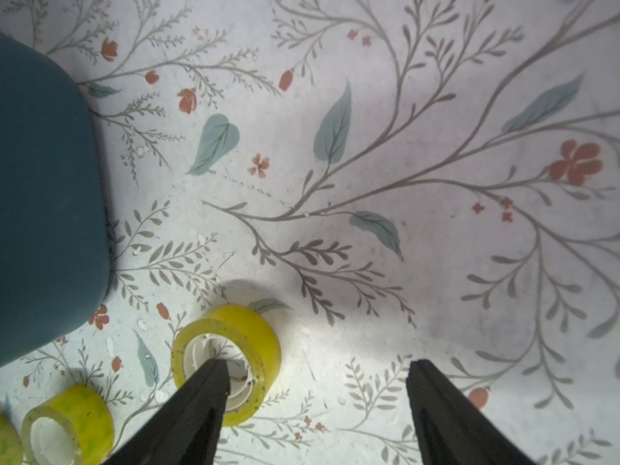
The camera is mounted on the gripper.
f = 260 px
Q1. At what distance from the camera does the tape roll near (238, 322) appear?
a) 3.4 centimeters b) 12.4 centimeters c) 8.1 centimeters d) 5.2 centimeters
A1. b) 12.4 centimeters

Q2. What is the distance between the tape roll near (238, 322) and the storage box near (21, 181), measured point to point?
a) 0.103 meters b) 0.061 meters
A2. a) 0.103 meters

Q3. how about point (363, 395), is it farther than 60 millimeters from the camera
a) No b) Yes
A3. b) Yes

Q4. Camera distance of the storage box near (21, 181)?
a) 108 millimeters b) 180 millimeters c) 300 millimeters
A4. a) 108 millimeters

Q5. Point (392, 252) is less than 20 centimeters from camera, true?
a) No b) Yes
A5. b) Yes

